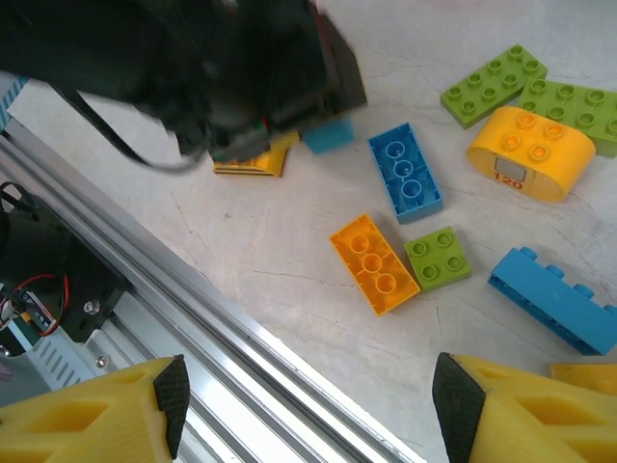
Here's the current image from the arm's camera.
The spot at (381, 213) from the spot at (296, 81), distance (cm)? 13.7 centimeters.
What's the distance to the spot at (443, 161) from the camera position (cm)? 27.1 centimeters.
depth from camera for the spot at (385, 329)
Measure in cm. 25.2 centimeters.
